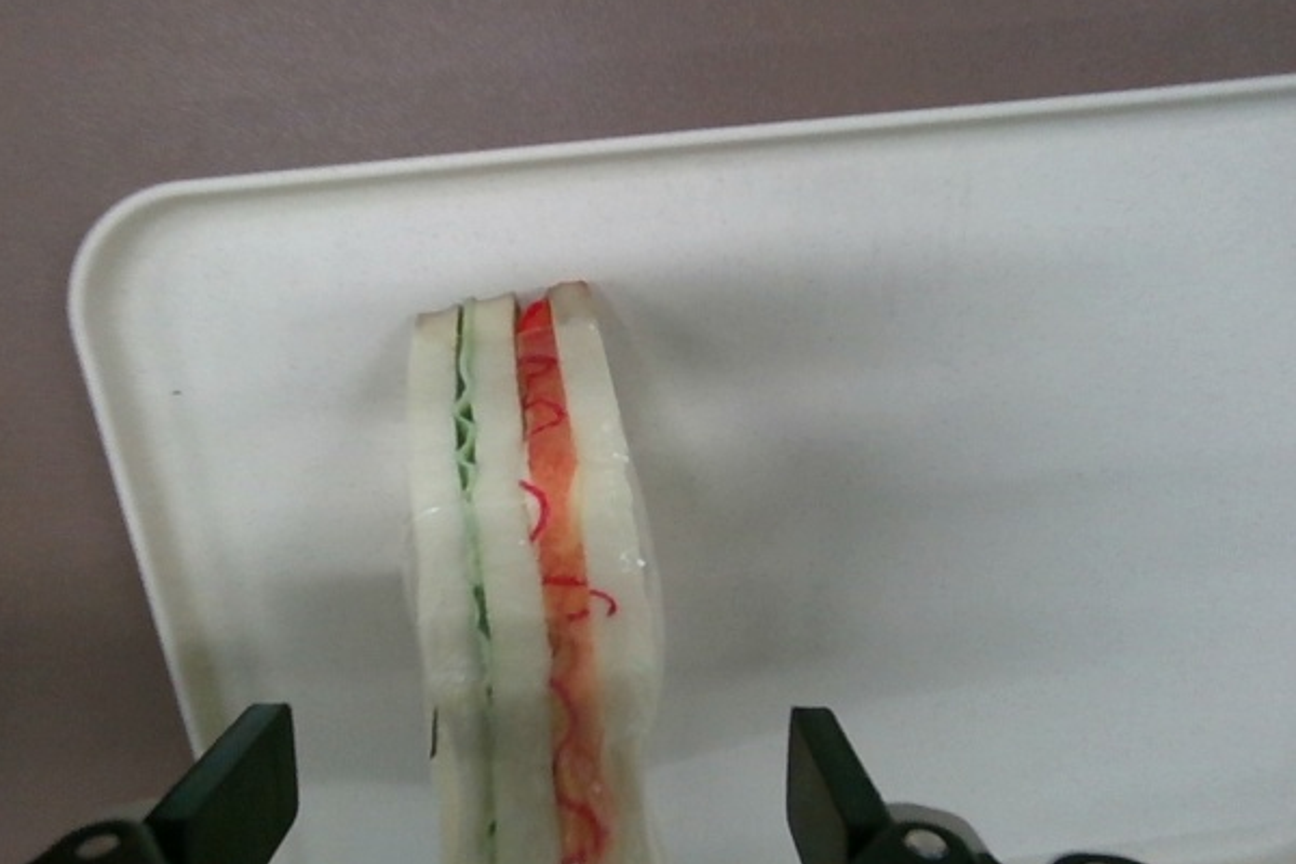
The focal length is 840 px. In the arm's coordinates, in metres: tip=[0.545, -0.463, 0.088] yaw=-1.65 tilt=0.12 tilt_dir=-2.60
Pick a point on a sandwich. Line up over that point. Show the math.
Sandwich: pixel (541, 612)
Going straight down, the gripper lands at: (548, 717)
Gap right in the picture ≈ -0.001 m
Gap up in the picture ≈ 0.017 m
Picture right, in the arm's axes = (cos(yaw), sin(yaw)) = (cos(-1.65), sin(-1.65)) = (-0.079, -0.997)
Picture up, in the arm's axes = (-sin(yaw), cos(yaw)) = (0.997, -0.079)
Move = gap right * picture right + gap up * picture up = -0.001 * (-0.079, -0.997) + 0.017 * (0.997, -0.079) = (0.017, 0.000) m
New position = tip + move = (0.545, -0.463) + (0.017, 0.000) = (0.562, -0.463) m
Length of the move = sqrt(0.017^2 + 0.000^2) = 0.017 m
Already lined up (within 0.02 m)? 0.017 < 0.02, so yes
